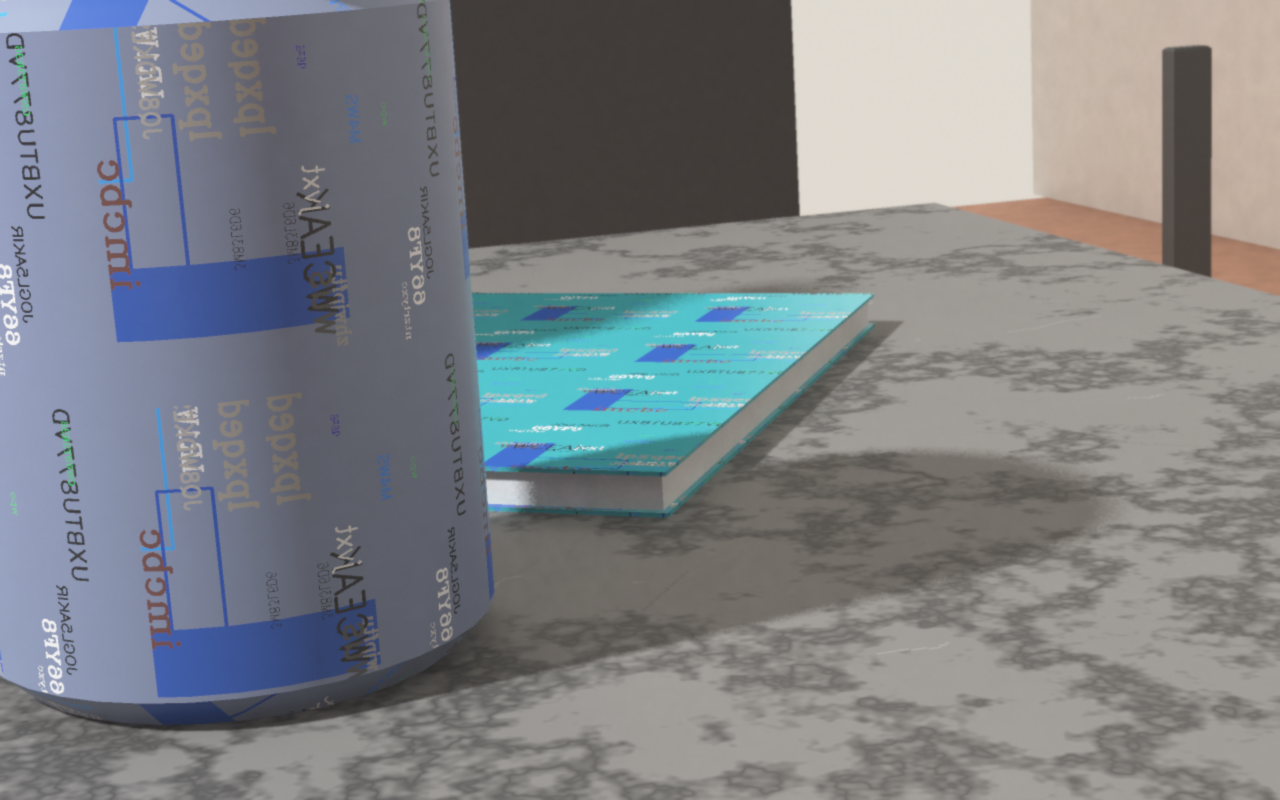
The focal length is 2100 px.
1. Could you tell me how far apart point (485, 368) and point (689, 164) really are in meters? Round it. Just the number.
0.51
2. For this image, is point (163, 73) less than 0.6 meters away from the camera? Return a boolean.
true
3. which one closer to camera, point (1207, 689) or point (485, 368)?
point (1207, 689)
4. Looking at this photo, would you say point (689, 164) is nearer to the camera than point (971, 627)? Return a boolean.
false
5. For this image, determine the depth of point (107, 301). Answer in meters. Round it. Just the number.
0.32
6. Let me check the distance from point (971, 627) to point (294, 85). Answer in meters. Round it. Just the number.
0.15
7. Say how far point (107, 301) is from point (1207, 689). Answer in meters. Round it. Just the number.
0.18
